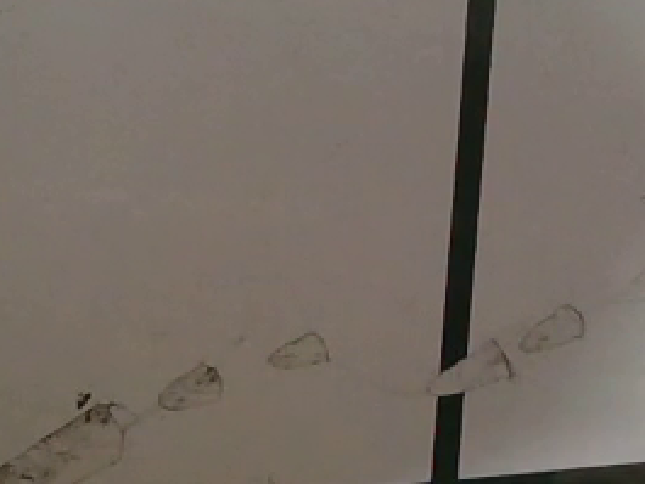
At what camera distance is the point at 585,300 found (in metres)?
0.126

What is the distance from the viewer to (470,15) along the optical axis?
0.115 metres

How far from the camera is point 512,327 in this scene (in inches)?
4.78

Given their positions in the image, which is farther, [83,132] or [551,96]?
[551,96]

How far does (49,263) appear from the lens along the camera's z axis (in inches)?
3.80

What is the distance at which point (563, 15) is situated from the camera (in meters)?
0.121

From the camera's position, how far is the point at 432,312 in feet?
0.381

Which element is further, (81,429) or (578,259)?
(578,259)

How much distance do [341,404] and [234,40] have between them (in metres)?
0.043

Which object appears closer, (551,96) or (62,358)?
(62,358)

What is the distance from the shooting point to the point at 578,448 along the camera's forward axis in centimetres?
12.8

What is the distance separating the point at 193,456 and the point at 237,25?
4.6 cm

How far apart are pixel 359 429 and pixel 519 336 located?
25mm

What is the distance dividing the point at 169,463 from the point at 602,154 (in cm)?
6.8

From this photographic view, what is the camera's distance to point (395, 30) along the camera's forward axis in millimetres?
111

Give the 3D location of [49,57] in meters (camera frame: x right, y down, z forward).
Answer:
(-0.026, -0.018, 0.095)

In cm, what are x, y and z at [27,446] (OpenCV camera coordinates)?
(-3.0, 2.1, 9.7)

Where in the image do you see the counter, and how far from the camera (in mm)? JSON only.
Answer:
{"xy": [71, 32], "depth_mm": 96}
